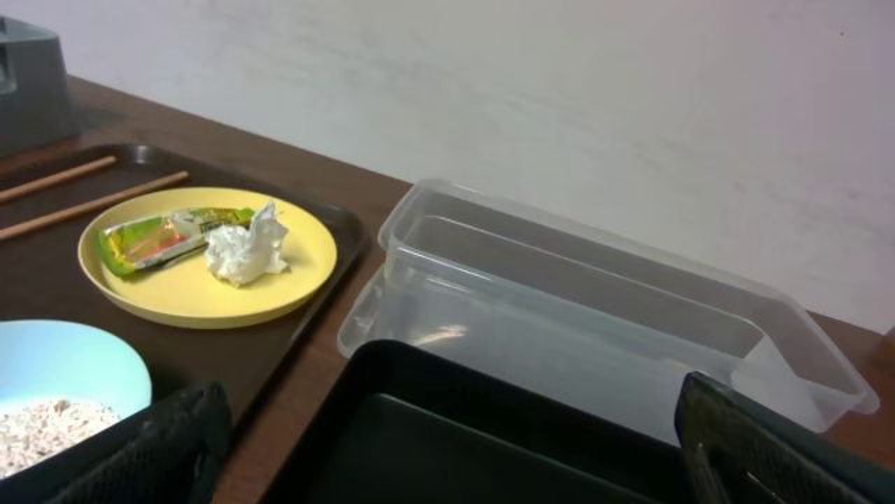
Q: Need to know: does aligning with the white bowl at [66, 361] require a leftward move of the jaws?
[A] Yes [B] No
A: [A]
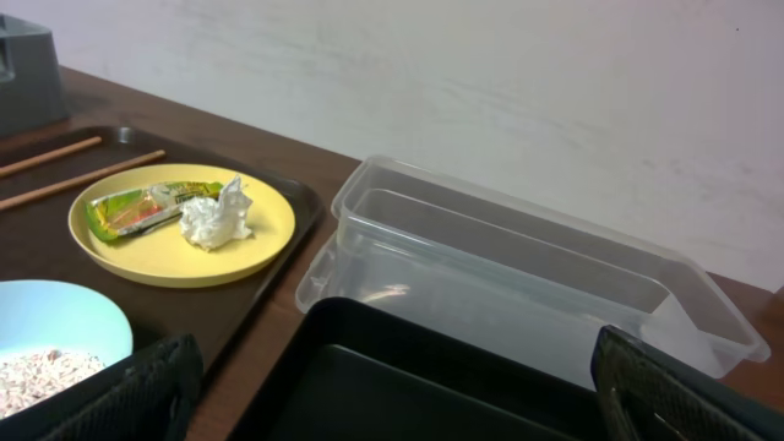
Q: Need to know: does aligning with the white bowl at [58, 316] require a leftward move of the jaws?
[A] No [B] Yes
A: [B]
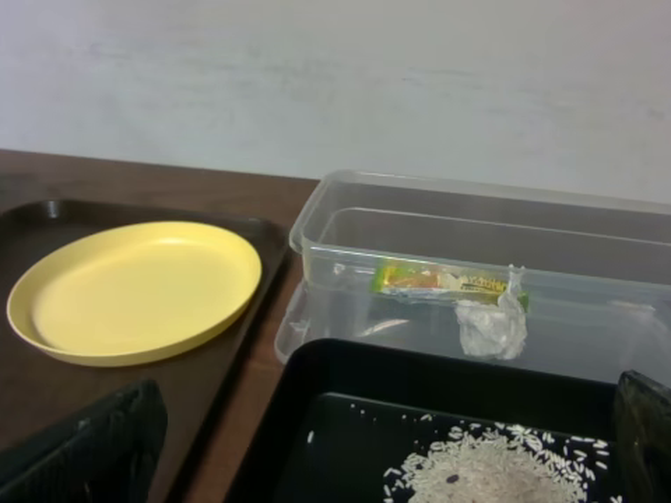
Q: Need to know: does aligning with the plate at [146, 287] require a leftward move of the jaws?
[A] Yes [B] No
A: [A]
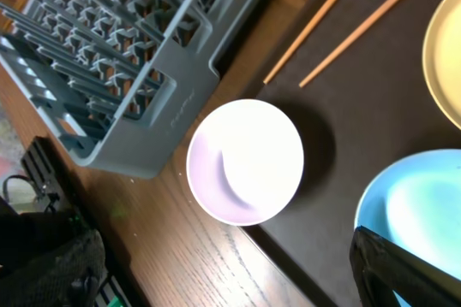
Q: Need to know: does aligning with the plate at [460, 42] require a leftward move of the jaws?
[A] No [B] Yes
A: [A]
